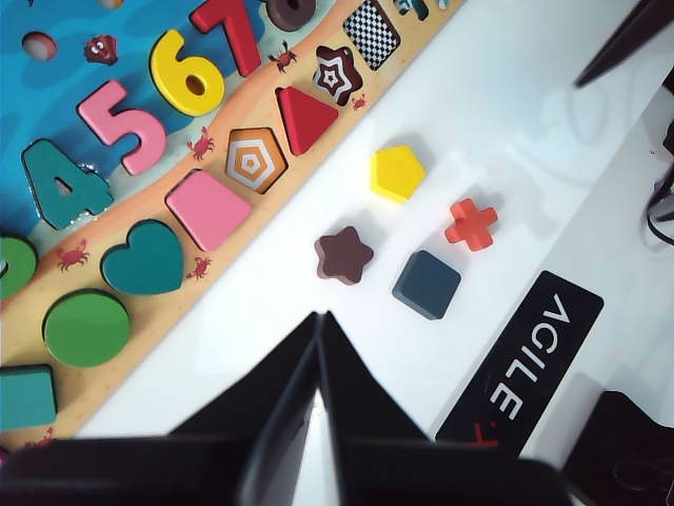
> How far from the camera would you say the cube at 427,283 is in millimeters? A rough figure will do. Format: JSON
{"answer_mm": 282}
> By what amount is the black AGILEX label at 521,359 deeper than the spot at pixel 13,253 in millimeters? A rough figure will do. Format: JSON
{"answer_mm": 155}
> please estimate depth for the spot at pixel 87,27
(in millimeters) A rough figure will do. Format: JSON
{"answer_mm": 213}
> In this picture, how far from the camera is the spot at pixel 214,375 in millimeters? A rough figure will do. Format: JSON
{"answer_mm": 245}
> Depth-wise, the spot at pixel 270,423 or the spot at pixel 594,385: which comes first? Format: JSON
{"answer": "spot at pixel 270,423"}
